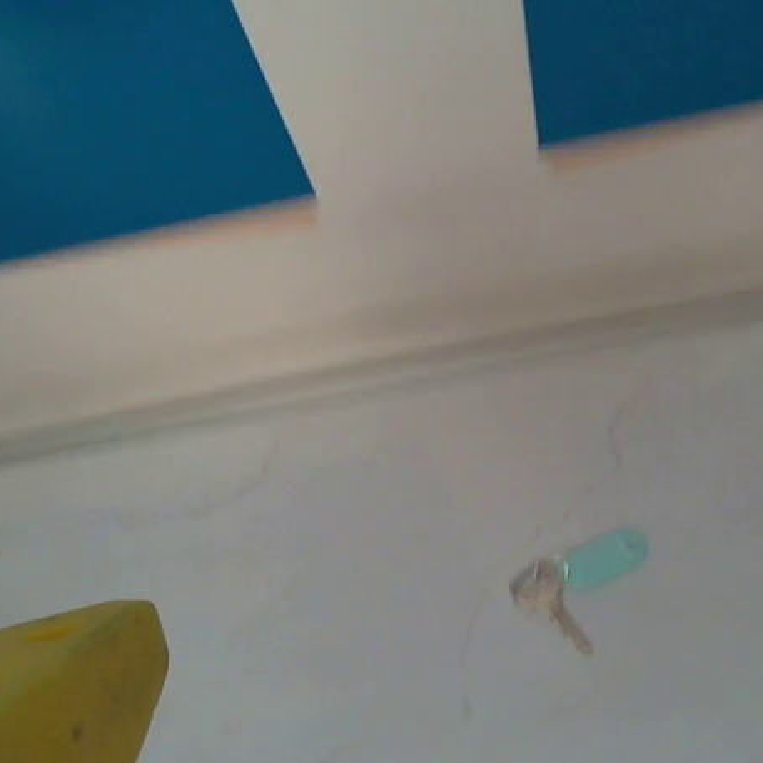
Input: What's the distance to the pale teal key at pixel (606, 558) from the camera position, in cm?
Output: 34.6 cm
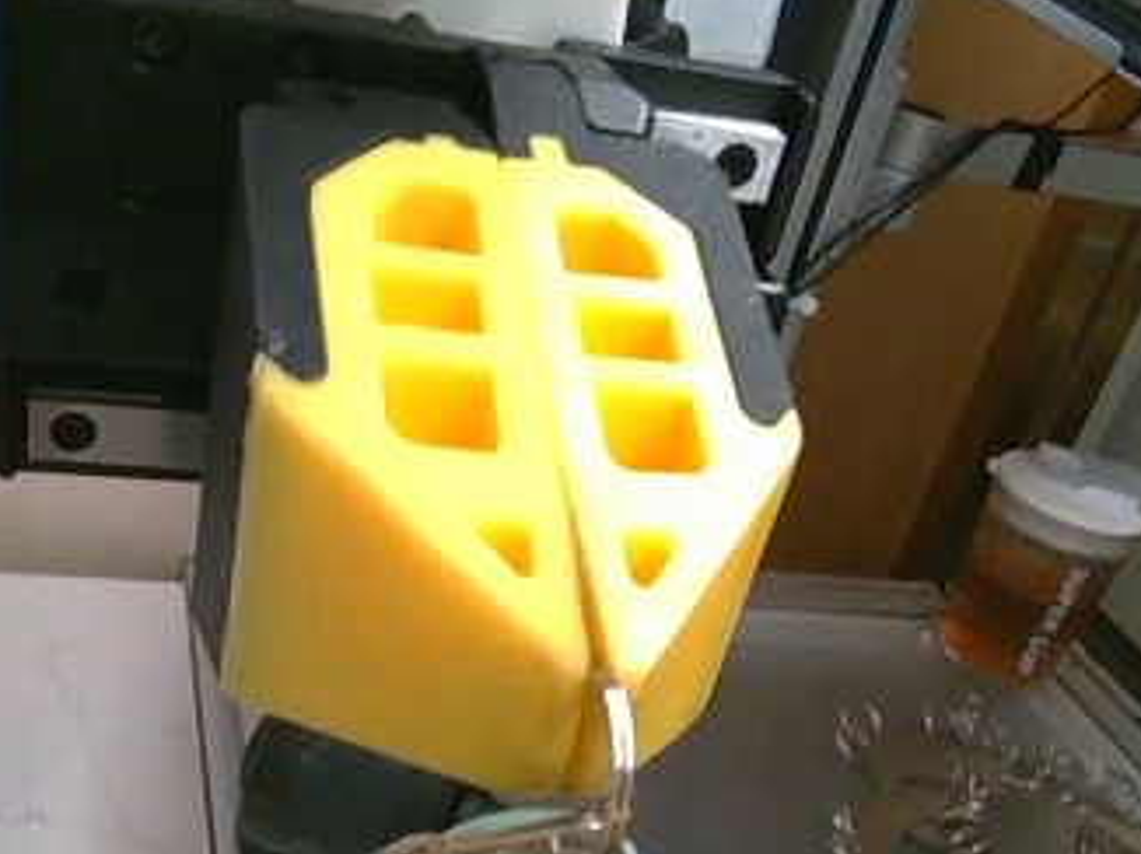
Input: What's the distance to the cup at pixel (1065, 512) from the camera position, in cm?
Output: 78.9 cm
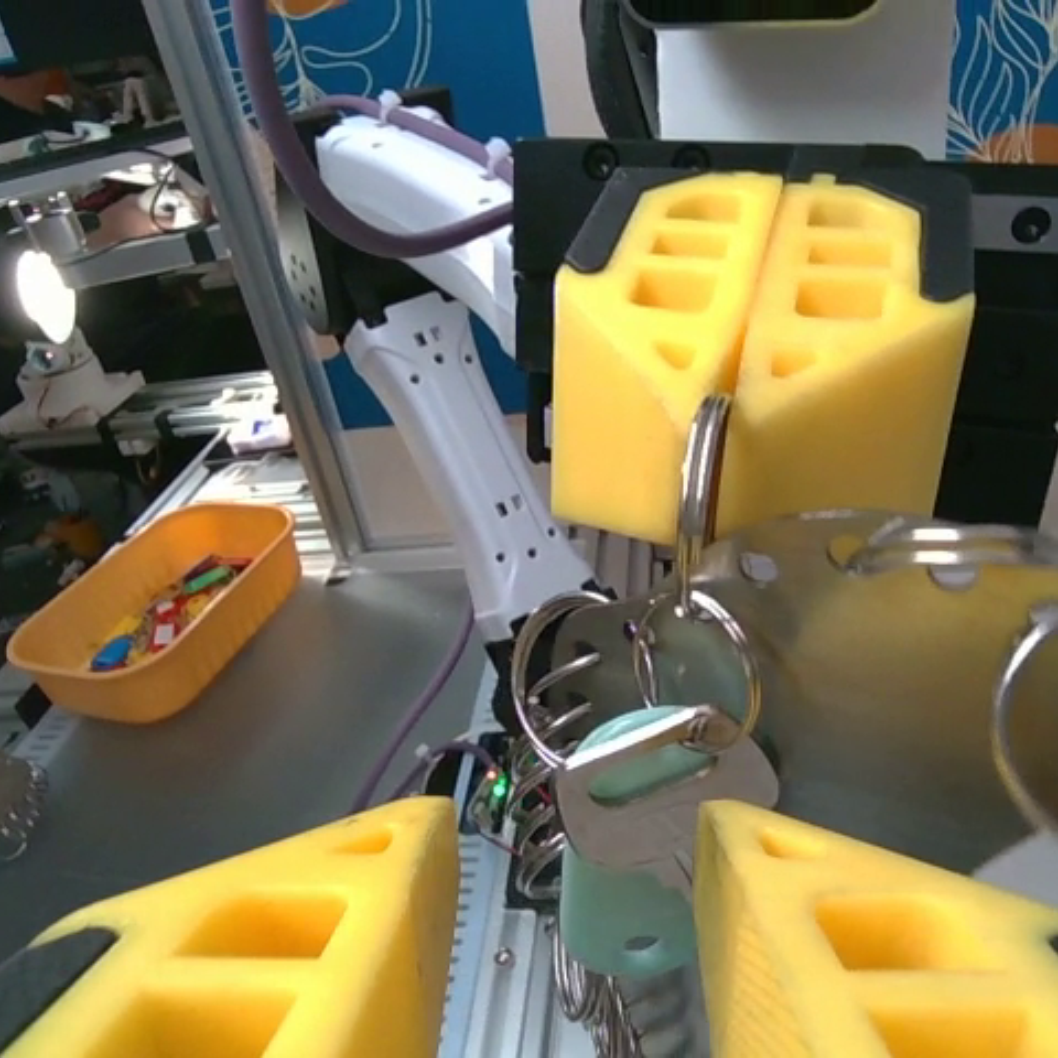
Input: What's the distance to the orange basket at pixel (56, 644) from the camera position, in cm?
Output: 73.3 cm
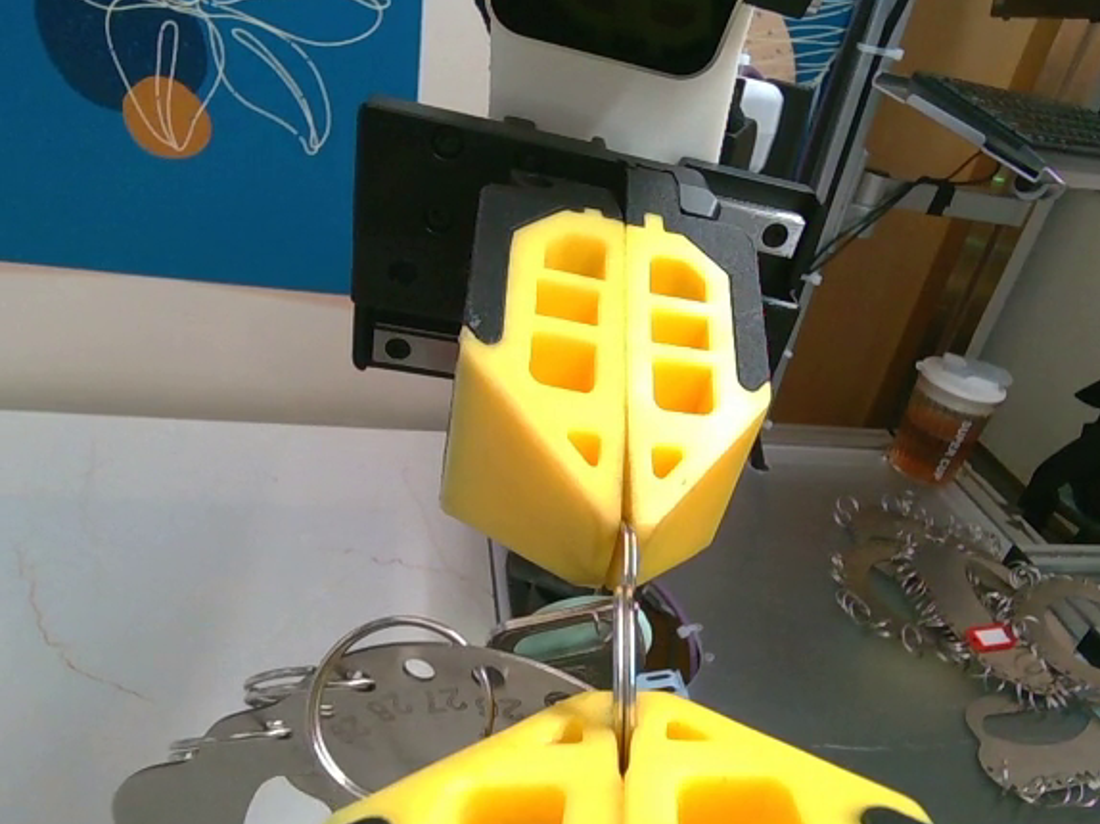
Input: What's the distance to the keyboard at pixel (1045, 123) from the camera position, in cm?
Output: 62.8 cm
